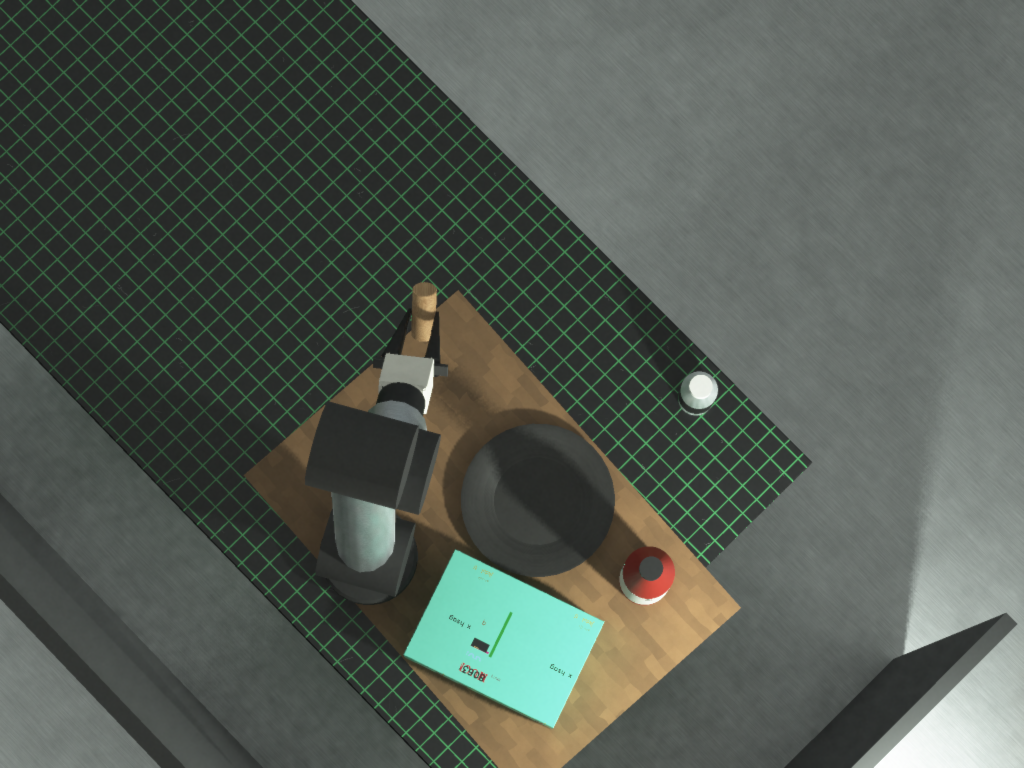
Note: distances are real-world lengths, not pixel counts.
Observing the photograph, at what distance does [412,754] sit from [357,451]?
1583 millimetres

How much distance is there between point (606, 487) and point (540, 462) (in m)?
0.10

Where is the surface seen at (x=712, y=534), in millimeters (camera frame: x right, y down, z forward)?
(266, 200, 3946)

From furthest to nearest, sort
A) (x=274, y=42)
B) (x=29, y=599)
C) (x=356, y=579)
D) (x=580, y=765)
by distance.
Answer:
(x=580, y=765) > (x=274, y=42) > (x=356, y=579) > (x=29, y=599)

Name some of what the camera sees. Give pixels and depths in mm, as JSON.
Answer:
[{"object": "cylinder", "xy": [423, 310], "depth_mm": 3700}]

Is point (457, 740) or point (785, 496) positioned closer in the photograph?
point (457, 740)

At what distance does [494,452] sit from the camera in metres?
3.95

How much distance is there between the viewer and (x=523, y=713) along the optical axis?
3847mm

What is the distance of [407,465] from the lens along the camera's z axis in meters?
3.35

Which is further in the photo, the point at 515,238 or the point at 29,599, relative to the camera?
the point at 515,238

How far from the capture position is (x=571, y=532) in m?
3.94

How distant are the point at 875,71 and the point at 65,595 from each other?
1708 mm

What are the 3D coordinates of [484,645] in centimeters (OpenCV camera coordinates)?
(-3.6, 34.0, 385.8)

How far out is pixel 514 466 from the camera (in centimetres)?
395.3

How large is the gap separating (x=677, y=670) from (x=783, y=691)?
0.17 meters

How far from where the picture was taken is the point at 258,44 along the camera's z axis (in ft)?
13.26

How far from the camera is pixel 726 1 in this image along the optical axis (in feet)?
16.36

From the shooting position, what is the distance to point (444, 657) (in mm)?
3856
